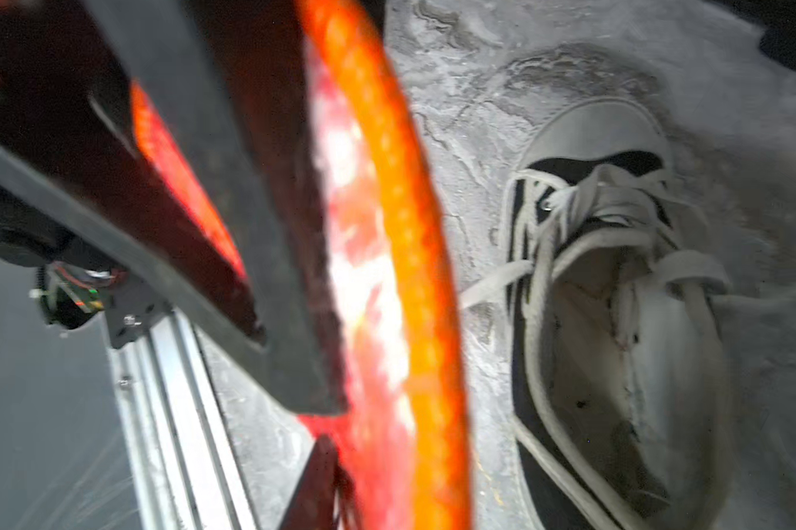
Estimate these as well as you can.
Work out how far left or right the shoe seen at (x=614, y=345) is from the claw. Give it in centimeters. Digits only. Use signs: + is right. +13.5
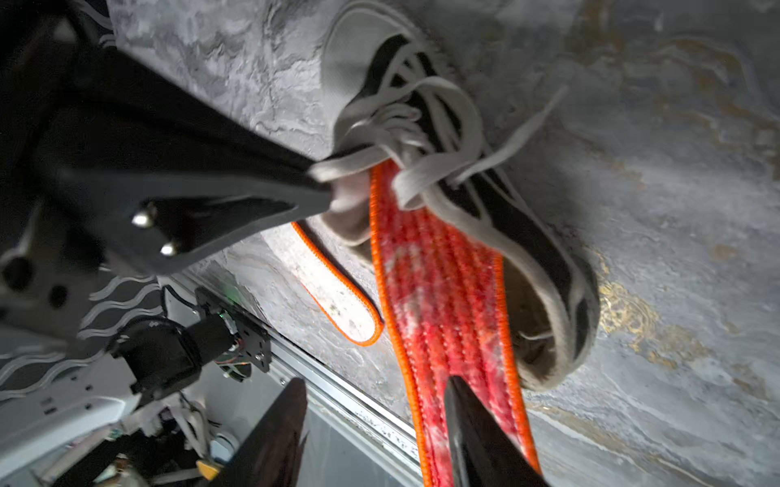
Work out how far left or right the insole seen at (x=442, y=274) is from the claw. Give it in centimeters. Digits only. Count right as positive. +3.1
